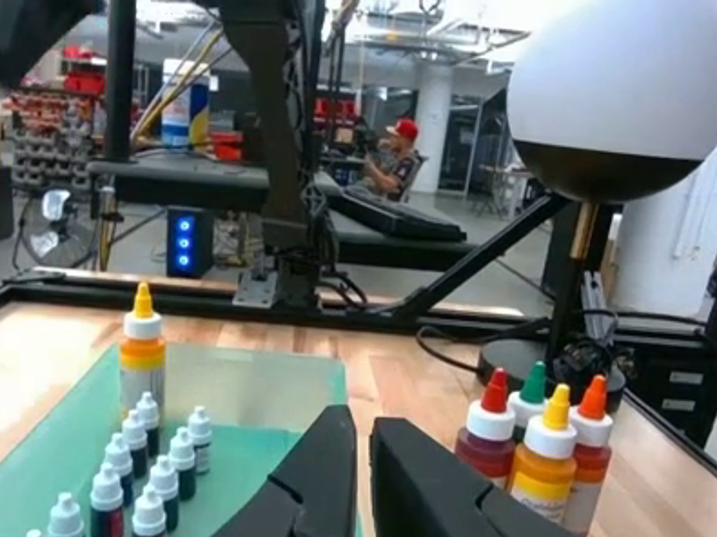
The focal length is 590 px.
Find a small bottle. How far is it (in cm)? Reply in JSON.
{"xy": [541, 465], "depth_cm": 35.7}
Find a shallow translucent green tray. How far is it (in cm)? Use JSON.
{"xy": [264, 390], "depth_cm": 58.7}
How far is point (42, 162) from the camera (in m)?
4.099
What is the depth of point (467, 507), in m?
0.069
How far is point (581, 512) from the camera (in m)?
0.382
